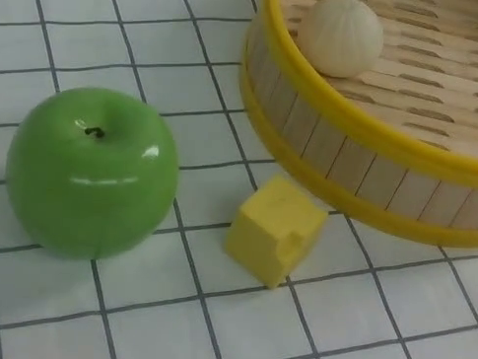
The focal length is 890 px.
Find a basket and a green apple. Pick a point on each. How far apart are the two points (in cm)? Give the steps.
Basket: at (476, 95), depth: about 57.8 cm
Green apple: at (91, 159), depth: about 39.8 cm
Gap across the image: about 21.8 cm
Depth gap = 57.8 - 39.8 = 18.0 cm
Total distance = sqrt(gap across the image^2 + depth gap^2) = sqrt(21.8^2 + 18.0^2) = 28.3 cm
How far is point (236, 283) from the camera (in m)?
0.452
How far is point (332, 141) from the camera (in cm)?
47.1
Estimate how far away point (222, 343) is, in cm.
42.6
